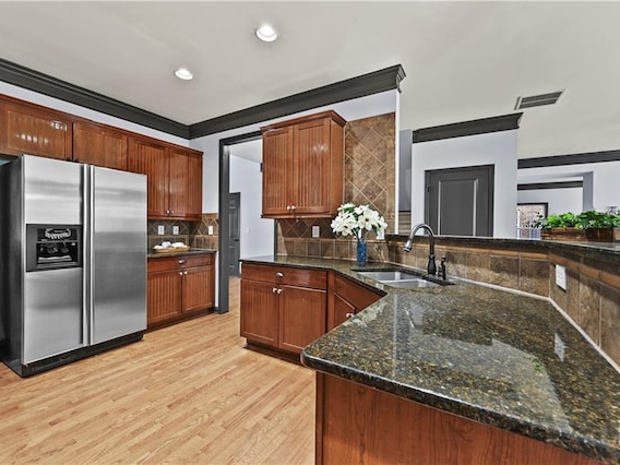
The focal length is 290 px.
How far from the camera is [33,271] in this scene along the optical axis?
2.39 m

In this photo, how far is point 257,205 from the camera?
6671 mm

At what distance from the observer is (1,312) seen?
2.58 m

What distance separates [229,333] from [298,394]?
4.82 ft

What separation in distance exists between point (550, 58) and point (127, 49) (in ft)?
11.7

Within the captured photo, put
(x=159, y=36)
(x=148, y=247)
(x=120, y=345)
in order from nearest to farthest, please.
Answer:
(x=159, y=36) → (x=120, y=345) → (x=148, y=247)

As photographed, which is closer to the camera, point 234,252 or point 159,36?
point 159,36

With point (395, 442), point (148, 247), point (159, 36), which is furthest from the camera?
point (148, 247)

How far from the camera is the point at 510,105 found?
3277 mm

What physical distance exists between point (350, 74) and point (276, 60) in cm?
71

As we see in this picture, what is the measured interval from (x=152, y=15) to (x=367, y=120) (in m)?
1.92

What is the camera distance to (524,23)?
1995mm

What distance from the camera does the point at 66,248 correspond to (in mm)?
2605

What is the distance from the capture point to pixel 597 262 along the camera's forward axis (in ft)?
2.65

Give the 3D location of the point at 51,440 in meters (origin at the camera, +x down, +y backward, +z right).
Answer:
(1.18, -1.68, -1.46)

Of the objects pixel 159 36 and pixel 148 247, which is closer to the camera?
pixel 159 36

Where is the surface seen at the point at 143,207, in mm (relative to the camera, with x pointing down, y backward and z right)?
(-258, -3087, -1743)

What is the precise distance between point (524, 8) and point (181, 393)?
11.7ft

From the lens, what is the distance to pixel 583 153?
489cm

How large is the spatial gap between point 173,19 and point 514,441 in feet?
9.38

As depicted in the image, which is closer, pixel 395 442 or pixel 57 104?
pixel 395 442

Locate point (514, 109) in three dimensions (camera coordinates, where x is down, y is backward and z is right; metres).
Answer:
(-1.47, -3.38, 2.46)

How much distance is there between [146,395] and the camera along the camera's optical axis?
211 centimetres
